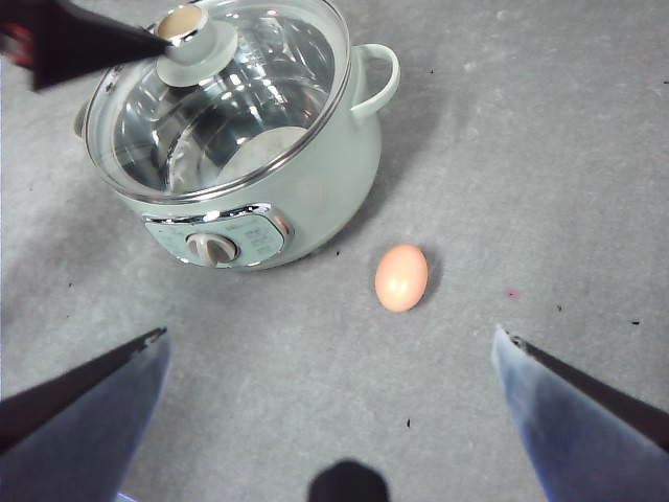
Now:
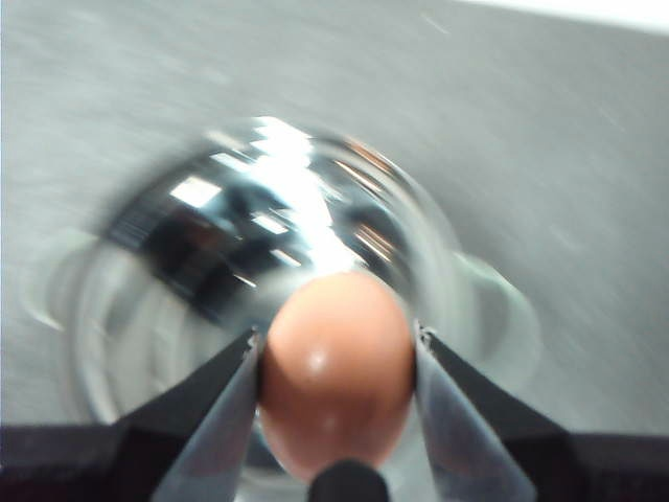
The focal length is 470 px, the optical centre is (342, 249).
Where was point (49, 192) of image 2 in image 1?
hidden
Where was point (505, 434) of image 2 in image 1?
on the gripper
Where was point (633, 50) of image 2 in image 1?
out of view
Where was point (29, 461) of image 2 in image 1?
on the gripper
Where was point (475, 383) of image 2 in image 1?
on the gripper
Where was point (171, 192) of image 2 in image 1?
hidden
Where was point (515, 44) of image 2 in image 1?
out of view
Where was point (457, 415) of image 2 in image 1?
on the gripper
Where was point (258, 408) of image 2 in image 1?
on the gripper
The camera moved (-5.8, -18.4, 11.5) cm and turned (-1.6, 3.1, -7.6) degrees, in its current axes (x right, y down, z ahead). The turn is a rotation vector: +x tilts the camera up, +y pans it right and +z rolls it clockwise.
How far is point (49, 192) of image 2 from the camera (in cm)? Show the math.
Match in image 1: hidden, so can't triangulate
Estimated depth: about 50.2 cm
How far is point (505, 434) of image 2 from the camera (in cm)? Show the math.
Match in image 1: it moves with the camera, so can't triangulate
Estimated depth: about 8.0 cm
